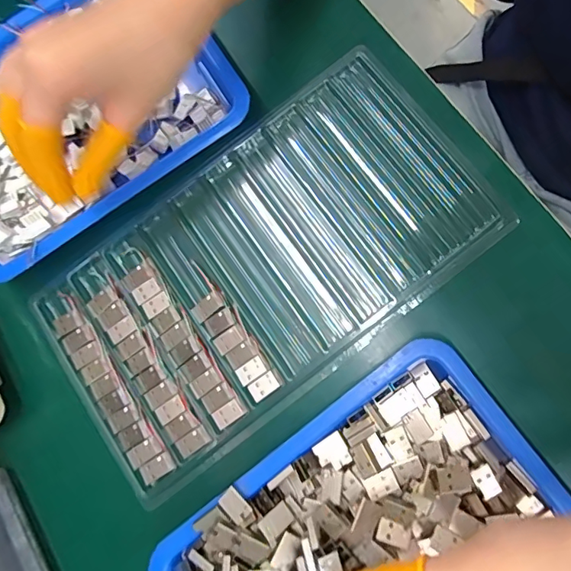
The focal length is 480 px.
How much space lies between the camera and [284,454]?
29.0cm

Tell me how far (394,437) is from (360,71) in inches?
9.36

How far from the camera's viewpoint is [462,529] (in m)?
0.269

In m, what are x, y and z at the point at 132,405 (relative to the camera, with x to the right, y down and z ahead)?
(-0.095, 0.074, 0.337)

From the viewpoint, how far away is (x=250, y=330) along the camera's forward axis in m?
0.321

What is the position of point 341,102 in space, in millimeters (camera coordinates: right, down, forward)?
(40, -128, 321)

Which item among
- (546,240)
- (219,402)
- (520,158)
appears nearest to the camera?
(546,240)

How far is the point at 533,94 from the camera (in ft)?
1.251

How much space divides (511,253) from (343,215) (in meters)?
0.113

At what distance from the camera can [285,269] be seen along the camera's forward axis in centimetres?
32.5

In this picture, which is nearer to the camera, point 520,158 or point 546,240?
point 546,240

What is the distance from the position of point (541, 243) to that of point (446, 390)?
10.9cm

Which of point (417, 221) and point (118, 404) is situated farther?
point (118, 404)

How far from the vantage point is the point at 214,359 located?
1.063 feet

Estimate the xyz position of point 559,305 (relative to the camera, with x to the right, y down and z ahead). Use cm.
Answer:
(17.3, 1.3, 28.5)

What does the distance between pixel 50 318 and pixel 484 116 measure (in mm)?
425

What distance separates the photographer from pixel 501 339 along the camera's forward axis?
0.296m

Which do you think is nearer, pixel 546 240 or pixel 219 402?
pixel 546 240

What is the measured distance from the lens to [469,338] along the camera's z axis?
0.299 meters

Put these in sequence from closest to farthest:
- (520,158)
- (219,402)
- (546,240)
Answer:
(546,240), (219,402), (520,158)

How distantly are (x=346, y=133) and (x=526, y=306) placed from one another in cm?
16.6

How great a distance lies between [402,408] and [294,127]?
19.6 centimetres

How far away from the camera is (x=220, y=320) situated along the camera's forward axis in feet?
1.064
